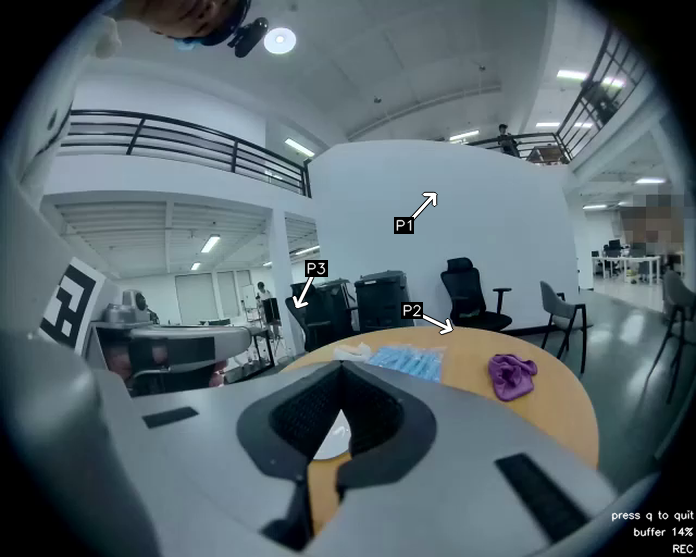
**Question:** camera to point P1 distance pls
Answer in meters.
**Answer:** 1.88 m.

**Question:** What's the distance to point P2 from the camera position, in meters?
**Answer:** 0.73 m.

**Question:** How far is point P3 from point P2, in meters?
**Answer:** 1.41 m.

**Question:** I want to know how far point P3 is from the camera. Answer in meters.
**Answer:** 1.70 m.

